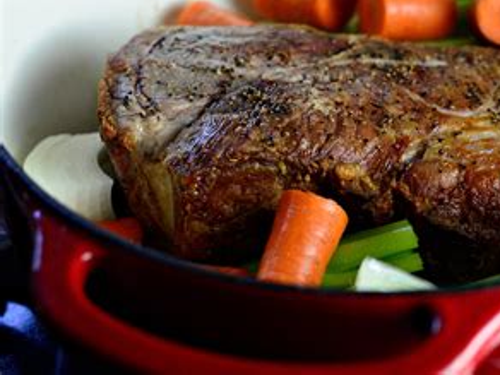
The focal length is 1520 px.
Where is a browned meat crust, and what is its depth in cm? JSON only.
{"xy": [362, 139], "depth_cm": 52.5}
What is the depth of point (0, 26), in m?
0.55
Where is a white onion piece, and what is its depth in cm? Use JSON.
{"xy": [72, 173], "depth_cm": 54.8}
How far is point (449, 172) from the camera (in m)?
0.52
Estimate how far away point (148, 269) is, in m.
0.43
